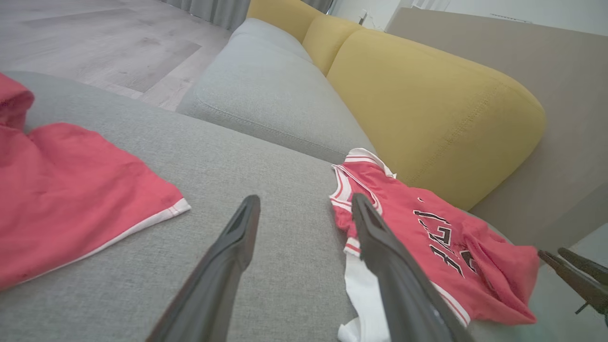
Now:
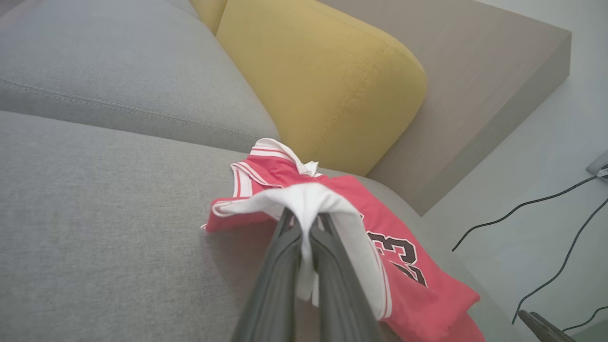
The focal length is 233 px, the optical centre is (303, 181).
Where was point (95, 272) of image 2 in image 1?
[281, 221]
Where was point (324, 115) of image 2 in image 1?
[427, 146]
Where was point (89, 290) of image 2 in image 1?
[280, 229]
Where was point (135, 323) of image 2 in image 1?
[305, 256]
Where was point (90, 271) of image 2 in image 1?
[279, 219]
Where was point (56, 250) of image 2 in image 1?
[261, 204]
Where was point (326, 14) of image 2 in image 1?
[436, 57]
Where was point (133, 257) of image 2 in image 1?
[300, 219]
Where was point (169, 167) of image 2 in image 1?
[311, 171]
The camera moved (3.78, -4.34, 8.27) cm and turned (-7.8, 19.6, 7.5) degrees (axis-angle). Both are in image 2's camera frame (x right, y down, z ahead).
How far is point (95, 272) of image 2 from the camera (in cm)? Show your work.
In image 1: (281, 221)
Lens distortion: too large to triangulate
Depth by eye ≈ 15.1 cm
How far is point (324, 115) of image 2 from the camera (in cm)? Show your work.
In image 1: (427, 146)
Lens distortion: small
With the camera's turn undone = (427, 146) rotated by (7.8, -19.6, -7.5) degrees = (333, 108)
Shift in x = 333 - 324 = 9 px, too small to triangulate
Depth by eye ≈ 59.3 cm
